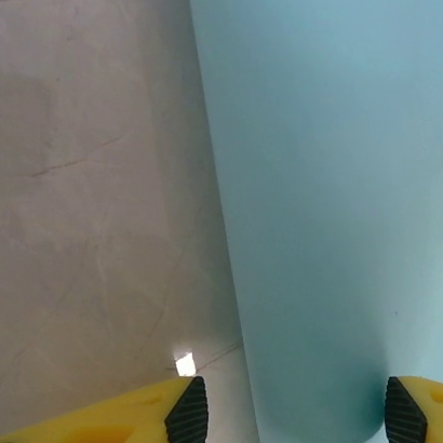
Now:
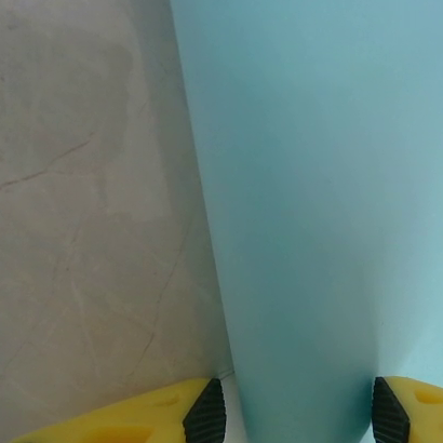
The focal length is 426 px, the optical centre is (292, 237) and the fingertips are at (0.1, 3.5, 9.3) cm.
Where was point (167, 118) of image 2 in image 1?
[185, 122]
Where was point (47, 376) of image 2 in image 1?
[68, 346]
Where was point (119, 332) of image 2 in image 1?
[133, 307]
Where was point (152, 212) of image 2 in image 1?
[170, 201]
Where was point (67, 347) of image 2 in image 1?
[88, 319]
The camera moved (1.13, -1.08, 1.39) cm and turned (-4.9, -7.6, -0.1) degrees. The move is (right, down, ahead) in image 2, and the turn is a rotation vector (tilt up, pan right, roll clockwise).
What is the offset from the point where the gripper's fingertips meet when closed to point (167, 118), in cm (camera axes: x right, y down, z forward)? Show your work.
In image 1: (185, 122)
Lens distortion: small
Corrected for the turn = (185, 122) rotated by (4.9, 7.6, 0.1) degrees = (242, 85)
Disparity in x = 242 - 167 = 75 px
Pixels from centre = 242 - 292 = -50 px
Depth = (focal length * move right - pixels from centre * move ahead) / disparity = (426 * 1.13 - (-50) * 1.39) / 75 = (481.38 - (-69.5)) / 75 = 550.88 / 75 = 7.3 cm
Right of the camera = (x - centre x) * depth / focal length = (167 - 292) * 7.3 / 426 = -2.1 cm
Down from the camera = (y - centre y) * depth / focal length = (118 - 237) * 7.3 / 426 = -2.0 cm
Offset = (right, down, depth) - fingertips = (-2.1, -2.0, 7.3) - (0.1, 3.5, 9.3) = (-2.2, -5.5, -2.0) cm
Would closing now pinch that exact spot? no
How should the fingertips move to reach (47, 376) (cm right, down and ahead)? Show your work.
In image 1: (68, 346)
Lens distortion: small
Corrected for the turn = (68, 346) rotated by (4.9, 7.6, 0.1) degrees = (139, 303)
Disparity in x = 139 - 47 = 92 px
Pixels from centre = 139 - 292 = -153 px
Depth = (focal length * move right - pixels from centre * move ahead) / disparity = (426 * 1.13 - (-153) * 1.39) / 92 = (481.38 - (-212.67)) / 92 = 694.05 / 92 = 7.5 cm
Right of the camera = (x - centre x) * depth / focal length = (47 - 292) * 7.5 / 426 = -4.3 cm
Down from the camera = (y - centre y) * depth / focal length = (376 - 237) * 7.5 / 426 = 2.4 cm
Offset = (right, down, depth) - fingertips = (-4.3, 2.4, 7.5) - (0.1, 3.5, 9.3) = (-4.4, -1.1, -1.8) cm
Would closing now pinch that exact spot? maybe
